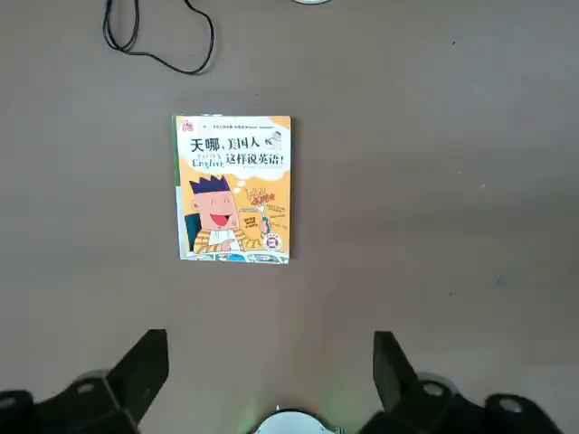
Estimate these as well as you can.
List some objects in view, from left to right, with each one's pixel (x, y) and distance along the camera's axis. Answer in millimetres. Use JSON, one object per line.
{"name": "black cable", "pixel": [109, 37], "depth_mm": 534}
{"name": "orange book", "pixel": [232, 174], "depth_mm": 556}

